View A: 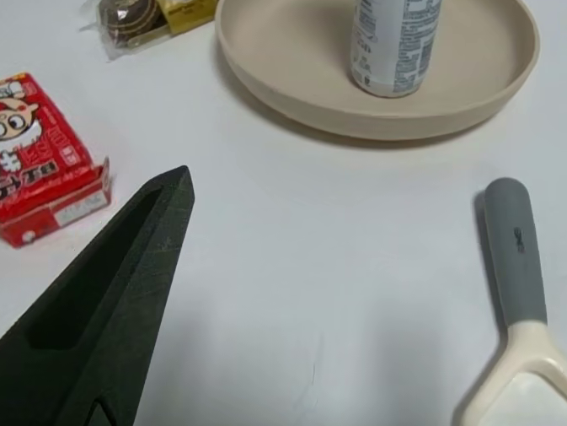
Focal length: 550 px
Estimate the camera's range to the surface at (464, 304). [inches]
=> 9.9 in
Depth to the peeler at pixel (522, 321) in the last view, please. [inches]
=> 8.8 in
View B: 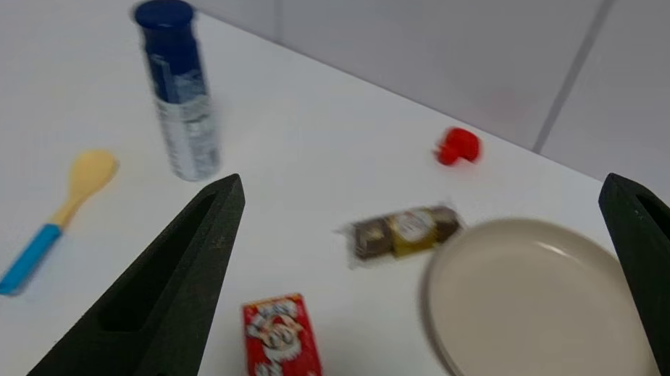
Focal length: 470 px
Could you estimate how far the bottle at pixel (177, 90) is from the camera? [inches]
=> 16.8 in
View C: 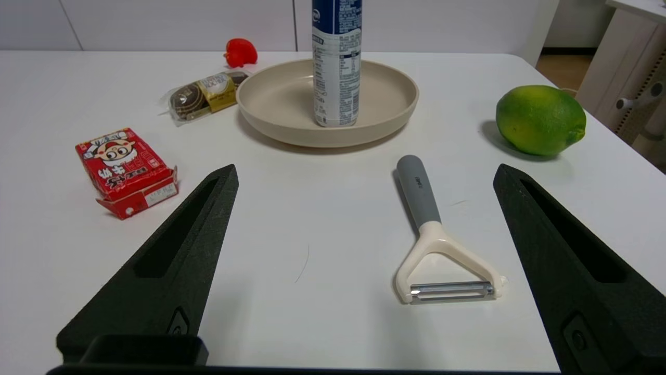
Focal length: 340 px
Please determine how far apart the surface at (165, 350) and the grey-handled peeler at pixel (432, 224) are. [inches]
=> 8.1 in
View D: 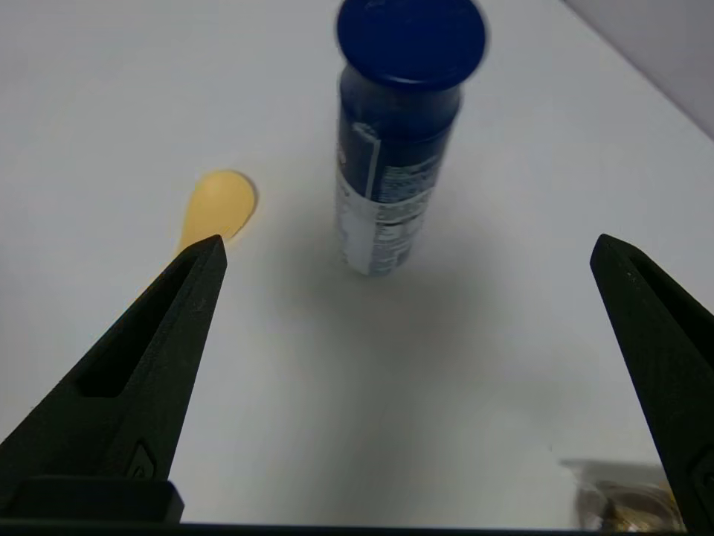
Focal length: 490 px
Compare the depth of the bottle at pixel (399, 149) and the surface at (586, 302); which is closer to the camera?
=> the bottle at pixel (399, 149)
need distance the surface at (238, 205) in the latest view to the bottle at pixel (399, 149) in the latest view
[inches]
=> 7.1 in
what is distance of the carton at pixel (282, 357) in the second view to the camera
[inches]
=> 13.8 in
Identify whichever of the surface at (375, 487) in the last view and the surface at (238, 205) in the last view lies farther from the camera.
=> the surface at (238, 205) in the last view
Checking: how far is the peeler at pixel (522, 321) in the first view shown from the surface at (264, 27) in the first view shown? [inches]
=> 10.6 in
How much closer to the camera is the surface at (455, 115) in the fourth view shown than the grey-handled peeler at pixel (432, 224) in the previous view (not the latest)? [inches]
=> 2.5 in
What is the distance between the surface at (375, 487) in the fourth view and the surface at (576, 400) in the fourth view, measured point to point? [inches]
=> 5.4 in
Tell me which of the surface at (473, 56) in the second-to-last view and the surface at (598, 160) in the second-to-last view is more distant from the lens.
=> the surface at (473, 56) in the second-to-last view
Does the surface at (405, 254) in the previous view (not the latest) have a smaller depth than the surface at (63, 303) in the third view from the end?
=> yes
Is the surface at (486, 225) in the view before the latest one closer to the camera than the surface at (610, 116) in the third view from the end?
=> yes
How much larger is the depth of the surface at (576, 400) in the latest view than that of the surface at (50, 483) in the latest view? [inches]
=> 9.4 in
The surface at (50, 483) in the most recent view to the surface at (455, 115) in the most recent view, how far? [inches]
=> 6.4 in
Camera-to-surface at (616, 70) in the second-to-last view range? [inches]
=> 50.8 in
